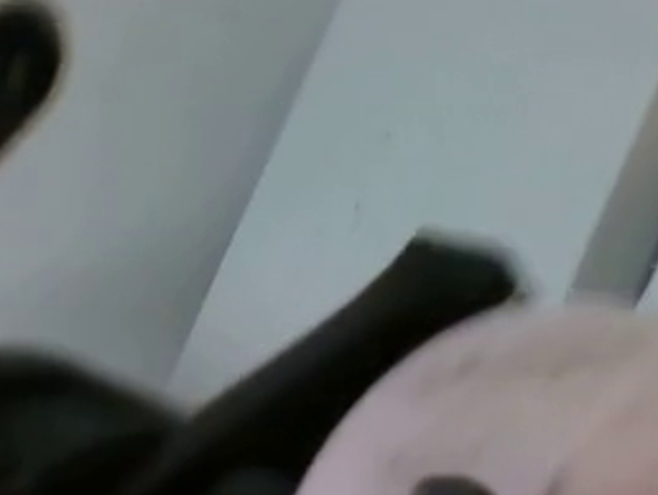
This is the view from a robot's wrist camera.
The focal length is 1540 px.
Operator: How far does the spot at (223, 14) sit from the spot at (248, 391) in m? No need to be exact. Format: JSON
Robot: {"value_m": 1.19}
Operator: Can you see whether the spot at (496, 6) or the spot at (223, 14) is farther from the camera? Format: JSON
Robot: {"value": "spot at (223, 14)"}
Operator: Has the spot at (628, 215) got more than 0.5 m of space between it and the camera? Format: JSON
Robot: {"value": true}
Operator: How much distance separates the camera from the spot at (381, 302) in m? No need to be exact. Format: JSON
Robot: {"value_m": 0.23}
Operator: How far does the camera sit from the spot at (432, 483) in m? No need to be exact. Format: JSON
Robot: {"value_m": 0.11}
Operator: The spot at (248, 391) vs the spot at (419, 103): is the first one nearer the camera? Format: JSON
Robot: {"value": true}
